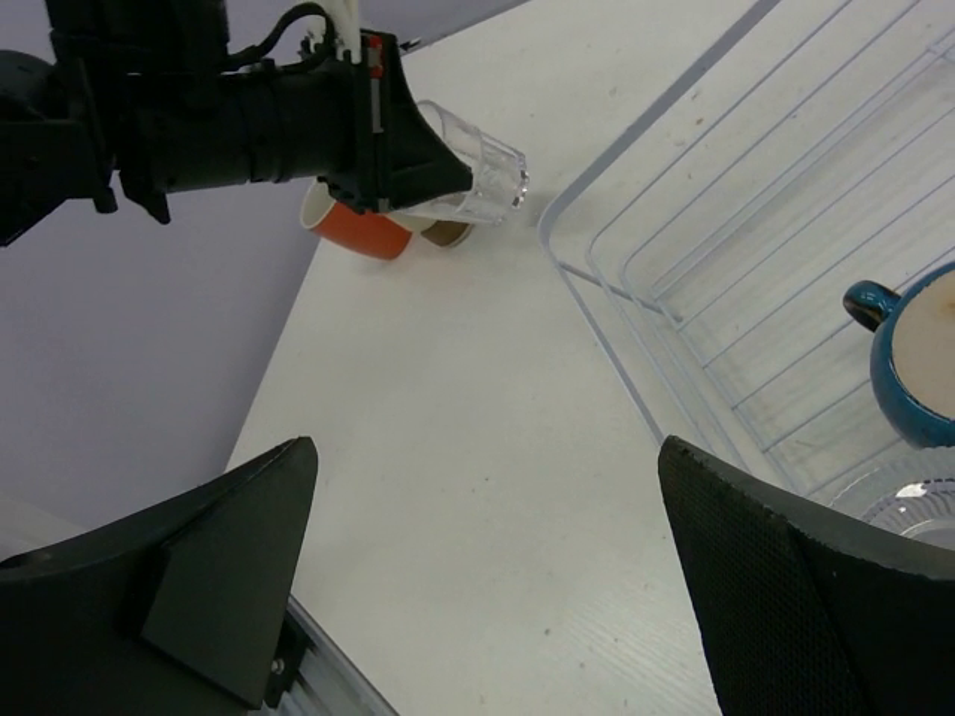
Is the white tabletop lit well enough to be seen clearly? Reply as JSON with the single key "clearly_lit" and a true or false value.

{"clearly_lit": true}

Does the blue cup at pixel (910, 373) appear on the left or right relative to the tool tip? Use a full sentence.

Measured against the claw, the blue cup at pixel (910, 373) lies right.

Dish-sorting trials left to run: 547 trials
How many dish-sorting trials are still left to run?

547 trials

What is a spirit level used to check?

A spirit level is used to check whether a surface is perfectly horizontal or vertical.

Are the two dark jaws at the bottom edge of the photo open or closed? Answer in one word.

Open

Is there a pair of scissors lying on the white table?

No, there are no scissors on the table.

